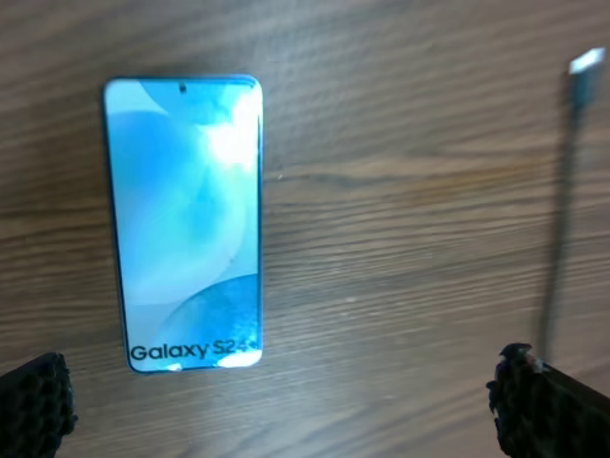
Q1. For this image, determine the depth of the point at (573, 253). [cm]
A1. roughly 28.6 centimetres

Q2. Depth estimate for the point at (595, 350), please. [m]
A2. roughly 0.315 metres

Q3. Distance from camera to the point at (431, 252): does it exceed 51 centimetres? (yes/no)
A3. no

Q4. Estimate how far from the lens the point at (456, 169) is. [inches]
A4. roughly 9.7 inches

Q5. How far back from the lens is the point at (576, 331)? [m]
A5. roughly 0.306 metres

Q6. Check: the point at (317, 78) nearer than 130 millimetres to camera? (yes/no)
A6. no

